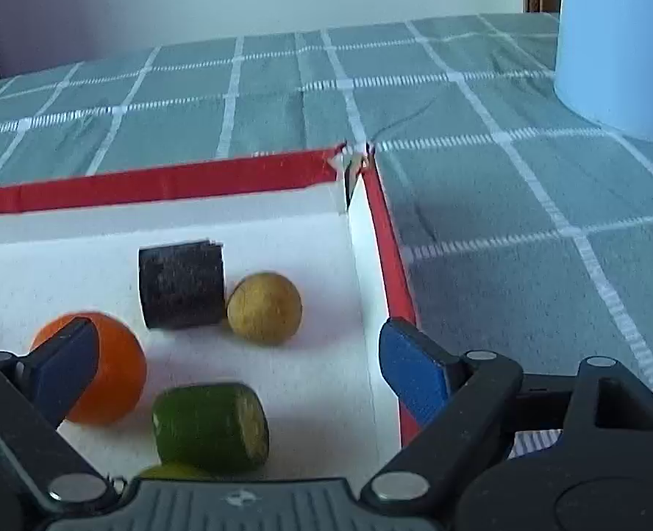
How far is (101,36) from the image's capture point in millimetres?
1075

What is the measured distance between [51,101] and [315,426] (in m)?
0.429

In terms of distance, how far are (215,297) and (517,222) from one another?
0.159 meters

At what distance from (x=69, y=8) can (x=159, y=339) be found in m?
1.129

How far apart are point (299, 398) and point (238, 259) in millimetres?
86

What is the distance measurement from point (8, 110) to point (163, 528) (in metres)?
0.521

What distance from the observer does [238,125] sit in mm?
377

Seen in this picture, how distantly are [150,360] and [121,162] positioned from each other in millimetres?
188

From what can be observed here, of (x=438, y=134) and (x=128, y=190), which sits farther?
(x=438, y=134)

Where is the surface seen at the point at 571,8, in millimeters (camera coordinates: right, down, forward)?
(191, -182, 351)

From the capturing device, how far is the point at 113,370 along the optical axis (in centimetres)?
18.0

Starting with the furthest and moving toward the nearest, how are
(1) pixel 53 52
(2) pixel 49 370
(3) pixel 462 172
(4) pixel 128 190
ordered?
(1) pixel 53 52 > (3) pixel 462 172 > (4) pixel 128 190 > (2) pixel 49 370

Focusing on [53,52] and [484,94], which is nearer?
[484,94]

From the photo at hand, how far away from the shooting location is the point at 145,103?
1.400ft

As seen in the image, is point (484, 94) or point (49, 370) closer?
point (49, 370)

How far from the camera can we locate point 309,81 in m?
0.431

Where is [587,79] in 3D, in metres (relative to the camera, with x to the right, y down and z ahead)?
(0.195, -0.127, 0.352)

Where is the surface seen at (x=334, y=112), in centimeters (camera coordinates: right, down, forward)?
(0.7, -10.8, 38.1)

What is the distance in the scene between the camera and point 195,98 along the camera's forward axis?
42.0 cm

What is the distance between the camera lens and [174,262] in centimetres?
20.9

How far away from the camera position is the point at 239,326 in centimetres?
21.0

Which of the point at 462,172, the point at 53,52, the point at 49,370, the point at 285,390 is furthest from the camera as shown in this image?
the point at 53,52

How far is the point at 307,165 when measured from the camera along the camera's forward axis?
0.270 metres
